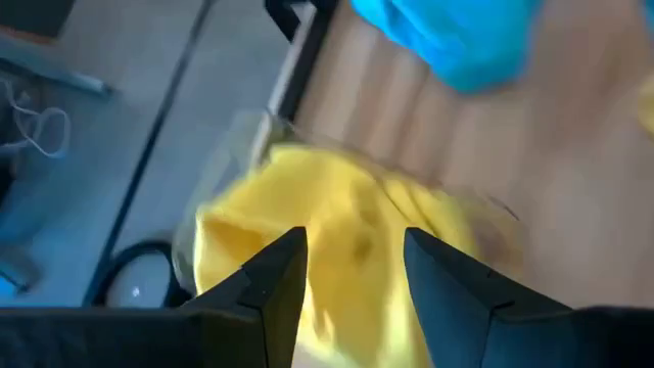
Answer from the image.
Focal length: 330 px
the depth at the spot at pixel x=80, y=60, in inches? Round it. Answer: Maybe 84in.
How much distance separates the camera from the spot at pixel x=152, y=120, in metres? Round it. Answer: Approximately 1.79m.
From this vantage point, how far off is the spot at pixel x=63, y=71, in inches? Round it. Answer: About 83in from the camera.
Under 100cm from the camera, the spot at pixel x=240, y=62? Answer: Nope
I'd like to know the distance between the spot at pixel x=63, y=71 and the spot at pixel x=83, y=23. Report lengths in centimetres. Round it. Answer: Just about 39cm.
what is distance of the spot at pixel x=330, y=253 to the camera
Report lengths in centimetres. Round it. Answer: The depth is 24cm.
